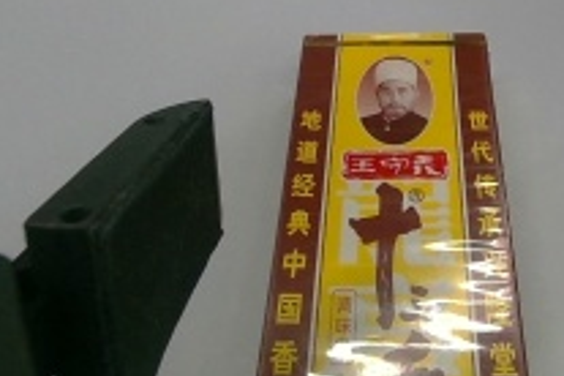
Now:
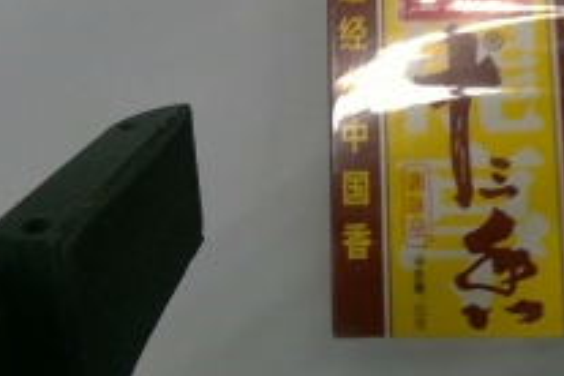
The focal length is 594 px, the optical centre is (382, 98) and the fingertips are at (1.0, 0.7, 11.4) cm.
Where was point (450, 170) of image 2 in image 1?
[375, 295]
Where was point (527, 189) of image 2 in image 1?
[441, 314]
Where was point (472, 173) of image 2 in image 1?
[394, 298]
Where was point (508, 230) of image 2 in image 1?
[424, 351]
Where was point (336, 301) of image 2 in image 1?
out of view
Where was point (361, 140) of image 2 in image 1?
[299, 267]
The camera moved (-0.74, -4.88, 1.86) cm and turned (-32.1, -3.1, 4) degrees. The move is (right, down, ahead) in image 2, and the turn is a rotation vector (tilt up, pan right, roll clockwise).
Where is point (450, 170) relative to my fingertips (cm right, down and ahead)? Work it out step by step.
In image 1: (375, 295)
Lens distortion: small
Without the rotation = (375, 295) rotated by (32.1, 3.1, -4) degrees = (409, -48)
Disparity in y = -48 - 170 = -218 px
Pixels from centre = -48 - 98 = -146 px
Depth = (focal length * move down - pixels from centre * move ahead) / disparity = (594 * (-4.88) - (-146) * 1.86) / (-218) = (-2898.72 - (-271.56)) / (-218) = -2627.16 / (-218) = 12.1 cm
Right of the camera = (x - centre x) * depth / focal length = (450 - 382) * 12.1 / 594 = 1.4 cm
Down from the camera = (y - centre y) * depth / focal length = (170 - 98) * 12.1 / 594 = 1.5 cm
Offset = (right, down, depth) - fingertips = (1.4, 1.5, 12.1) - (1.0, 0.7, 11.4) = (0.4, 0.8, 0.7) cm
Between the fingers? yes
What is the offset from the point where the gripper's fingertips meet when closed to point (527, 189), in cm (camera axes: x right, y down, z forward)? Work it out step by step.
In image 1: (441, 314)
Lens distortion: small
Without the rotation = (441, 314) rotated by (32.1, 3.1, -4) degrees = (475, -35)
Disparity in y = -35 - 189 = -224 px
Pixels from centre = -35 - 98 = -133 px
Depth = (focal length * move down - pixels from centre * move ahead) / disparity = (594 * (-4.88) - (-133) * 1.86) / (-224) = (-2898.72 - (-247.38)) / (-224) = -2651.34 / (-224) = 11.8 cm
Right of the camera = (x - centre x) * depth / focal length = (527 - 382) * 11.8 / 594 = 2.9 cm
Down from the camera = (y - centre y) * depth / focal length = (189 - 98) * 11.8 / 594 = 1.8 cm
Offset = (right, down, depth) - fingertips = (2.9, 1.8, 11.8) - (1.0, 0.7, 11.4) = (1.9, 1.1, 0.4) cm
Between the fingers? maybe
